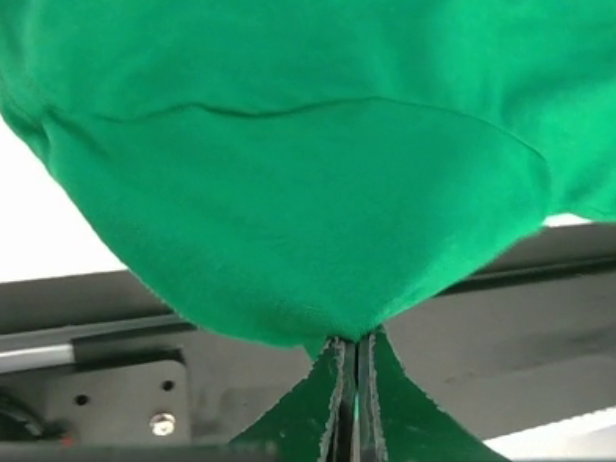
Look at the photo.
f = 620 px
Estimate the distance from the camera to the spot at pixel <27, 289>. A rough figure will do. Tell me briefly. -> That's 29 cm.
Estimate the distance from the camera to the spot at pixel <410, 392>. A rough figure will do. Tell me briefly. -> That's 10 cm.
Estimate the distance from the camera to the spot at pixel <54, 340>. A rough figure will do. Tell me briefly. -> That's 30 cm.
